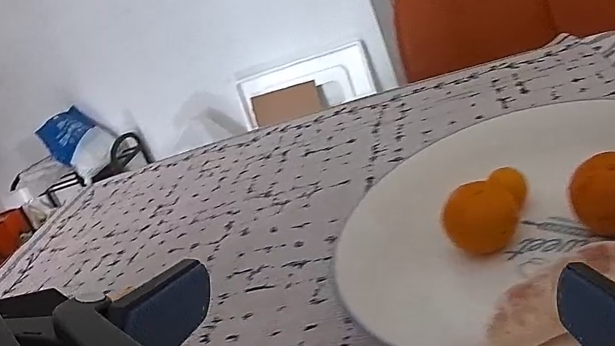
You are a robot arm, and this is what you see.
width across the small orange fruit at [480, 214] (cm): 3.7
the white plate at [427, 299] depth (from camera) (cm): 24.8
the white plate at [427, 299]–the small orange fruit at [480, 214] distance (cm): 4.8
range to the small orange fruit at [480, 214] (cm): 26.0
